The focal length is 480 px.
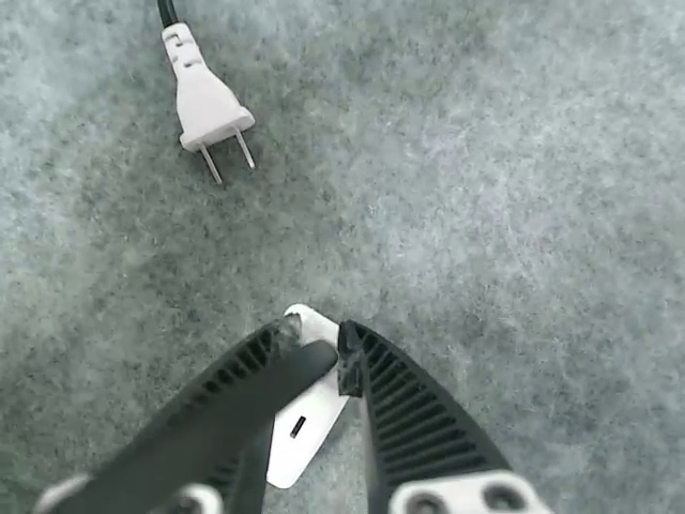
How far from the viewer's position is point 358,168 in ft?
0.56

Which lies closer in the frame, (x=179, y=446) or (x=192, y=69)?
(x=179, y=446)

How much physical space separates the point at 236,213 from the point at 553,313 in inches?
4.48

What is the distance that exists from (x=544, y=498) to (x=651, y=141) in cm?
12.7

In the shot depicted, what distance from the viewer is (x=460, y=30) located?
17.6 centimetres

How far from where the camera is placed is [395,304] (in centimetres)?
16.6

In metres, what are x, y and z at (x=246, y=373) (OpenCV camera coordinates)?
(-0.020, 0.026, 0.106)

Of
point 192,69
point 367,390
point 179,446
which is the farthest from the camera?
point 192,69

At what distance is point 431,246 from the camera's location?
0.17m

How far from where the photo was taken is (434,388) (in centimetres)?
10.1

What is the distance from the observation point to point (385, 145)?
17.2 cm

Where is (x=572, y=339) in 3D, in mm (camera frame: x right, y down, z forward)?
(79, 30, 164)

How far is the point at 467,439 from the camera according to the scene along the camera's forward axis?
0.09m

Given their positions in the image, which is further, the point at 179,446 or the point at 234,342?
the point at 234,342

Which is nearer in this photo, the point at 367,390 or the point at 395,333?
the point at 367,390

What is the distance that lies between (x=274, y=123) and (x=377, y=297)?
0.234 ft

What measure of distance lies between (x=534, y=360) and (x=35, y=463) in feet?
0.55

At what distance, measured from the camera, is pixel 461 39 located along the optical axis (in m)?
0.18

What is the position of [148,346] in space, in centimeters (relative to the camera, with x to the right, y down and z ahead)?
(-6.3, 3.2, 16.2)

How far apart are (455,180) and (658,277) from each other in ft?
0.25

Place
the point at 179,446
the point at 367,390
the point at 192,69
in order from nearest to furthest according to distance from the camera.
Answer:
the point at 179,446
the point at 367,390
the point at 192,69

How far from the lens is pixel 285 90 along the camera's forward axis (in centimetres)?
17.4

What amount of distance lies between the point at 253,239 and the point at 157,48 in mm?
77
